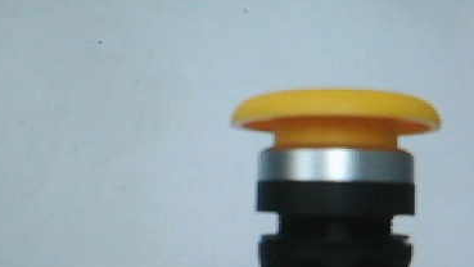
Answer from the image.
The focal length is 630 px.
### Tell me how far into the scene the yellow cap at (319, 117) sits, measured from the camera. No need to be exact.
~4 inches

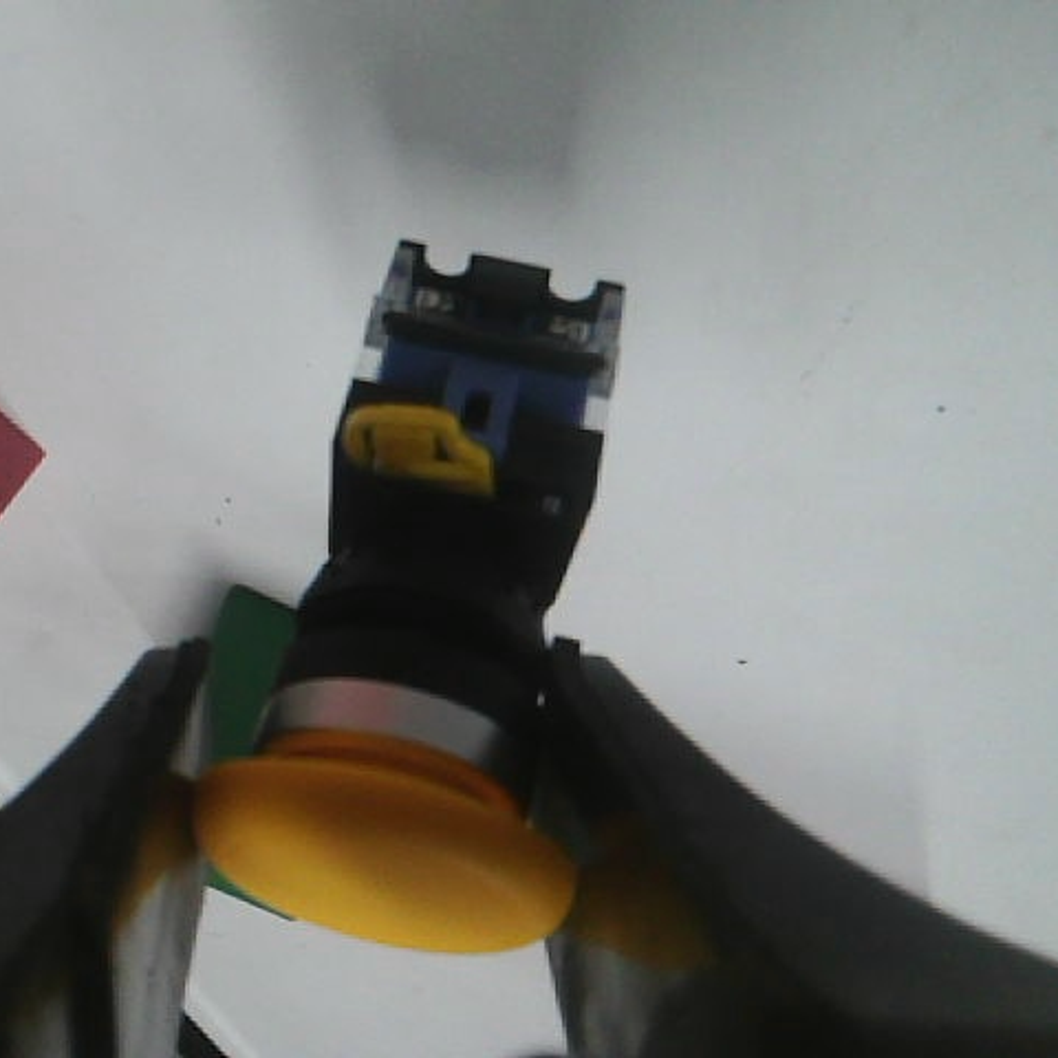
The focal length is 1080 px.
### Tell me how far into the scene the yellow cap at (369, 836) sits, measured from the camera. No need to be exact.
~4 inches

